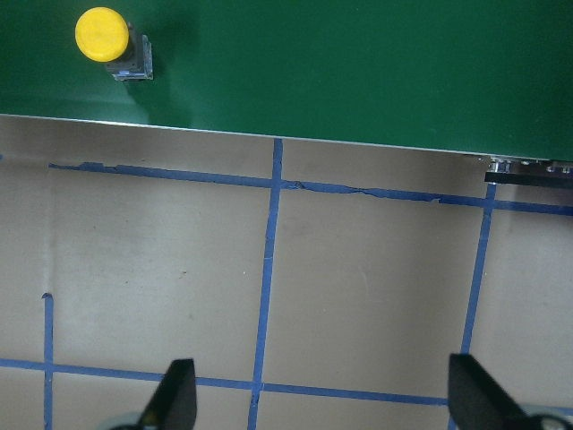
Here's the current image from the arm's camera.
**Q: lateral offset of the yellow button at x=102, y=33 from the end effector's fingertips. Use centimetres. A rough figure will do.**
15 cm left

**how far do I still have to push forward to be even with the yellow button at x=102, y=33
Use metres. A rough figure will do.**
0.17 m

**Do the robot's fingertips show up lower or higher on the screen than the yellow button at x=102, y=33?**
lower

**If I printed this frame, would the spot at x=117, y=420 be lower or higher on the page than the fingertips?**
lower

